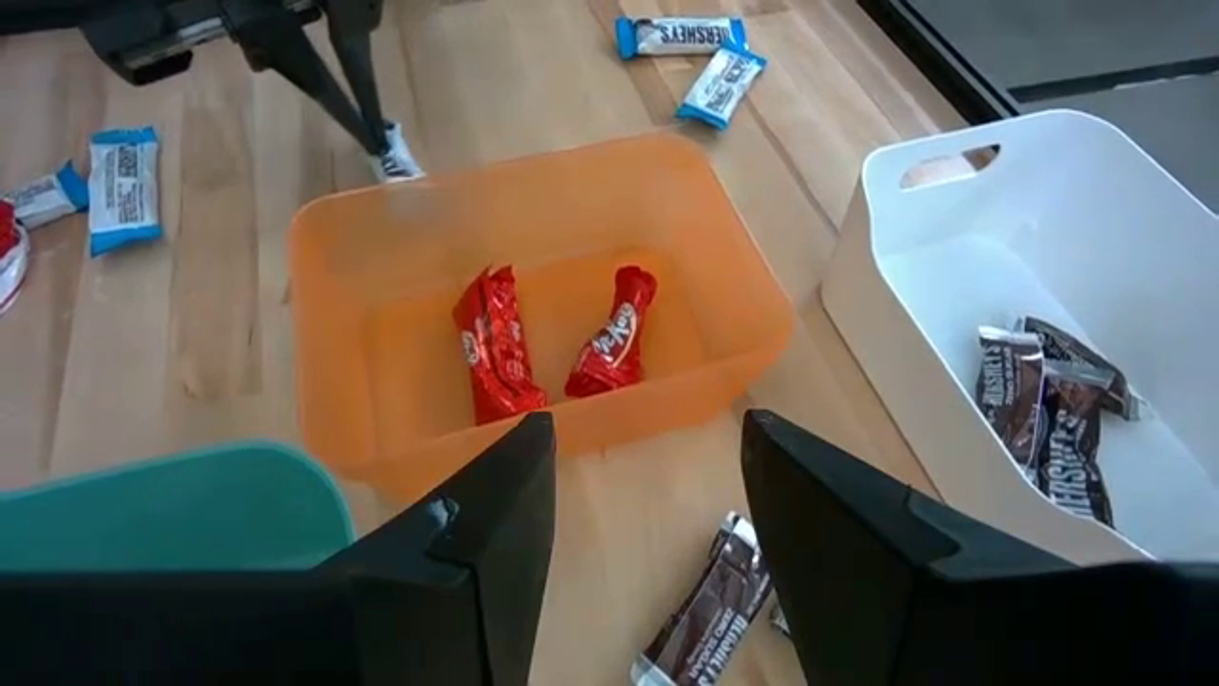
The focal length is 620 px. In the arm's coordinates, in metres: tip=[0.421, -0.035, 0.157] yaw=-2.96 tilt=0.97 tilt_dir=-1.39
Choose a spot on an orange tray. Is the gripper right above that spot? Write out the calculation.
Orange tray: pixel (585, 210)
Going straight down, the gripper lands at: (633, 621)
Offset right in the image ≈ -0.022 m
Offset up in the image ≈ 0.183 m
Image right, in the arm's axes = (cos(yaw), sin(yaw)) = (cos(-2.96), sin(-2.96)) = (-0.984, -0.181)
Image up, in the arm's axes = (-sin(yaw), cos(yaw)) = (0.181, -0.984)
Move = offset right * image right + offset up * image up = -0.022 * (-0.984, -0.181) + 0.183 * (0.181, -0.984) = (0.055, -0.176) m
Target = tip + move = (0.421, -0.035) + (0.055, -0.176) = (0.476, -0.211) m
Distance to move = sqrt(0.055^2 + (-0.176)^2) = 0.184 m
Lined up (within 0.02 m)? 0.184 >= 0.02, so no
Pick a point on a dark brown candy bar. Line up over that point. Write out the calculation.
Dark brown candy bar: pixel (682, 660)
Going straight down, the gripper lands at: (633, 621)
Offset right in the image ≈ 0.018 m
Offset up in the image ≈ -0.015 m
Image right, in the arm's axes = (cos(yaw), sin(yaw)) = (cos(-2.96), sin(-2.96)) = (-0.984, -0.181)
Image up, in the arm's axes = (-sin(yaw), cos(yaw)) = (0.181, -0.984)
Move = offset right * image right + offset up * image up = 0.018 * (-0.984, -0.181) + (-0.015) * (0.181, -0.984) = (-0.020, 0.012) m
Target = tip + move = (0.421, -0.035) + (-0.020, 0.012) = (0.401, -0.023) m
Distance to move = sqrt((-0.020)^2 + 0.012^2) = 0.023 m
Lined up to begin with (within 0.02 m)? 0.023 >= 0.02, so no
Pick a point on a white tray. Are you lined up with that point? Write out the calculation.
White tray: pixel (1069, 237)
Going straight down, the gripper lands at: (633, 621)
Offset right in the image ≈ 0.226 m
Offset up in the image ≈ 0.177 m
Image right, in the arm's axes = (cos(yaw), sin(yaw)) = (cos(-2.96), sin(-2.96)) = (-0.984, -0.181)
Image up, in the arm's axes = (-sin(yaw), cos(yaw)) = (0.181, -0.984)
Move = offset right * image right + offset up * image up = 0.226 * (-0.984, -0.181) + 0.177 * (0.181, -0.984) = (-0.190, -0.215) m
Target = tip + move = (0.421, -0.035) + (-0.190, -0.215) = (0.231, -0.250) m
Distance to move = sqrt((-0.190)^2 + (-0.215)^2) = 0.287 m
Lined up (within 0.02 m)? 0.287 >= 0.02, so no
